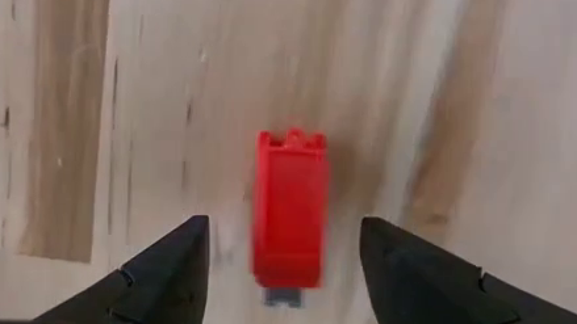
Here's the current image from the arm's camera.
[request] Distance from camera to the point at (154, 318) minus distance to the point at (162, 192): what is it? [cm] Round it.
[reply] -6
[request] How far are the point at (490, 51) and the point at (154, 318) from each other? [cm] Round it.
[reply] 11
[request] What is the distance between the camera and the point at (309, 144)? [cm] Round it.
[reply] 11
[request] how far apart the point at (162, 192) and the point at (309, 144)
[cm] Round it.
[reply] 4
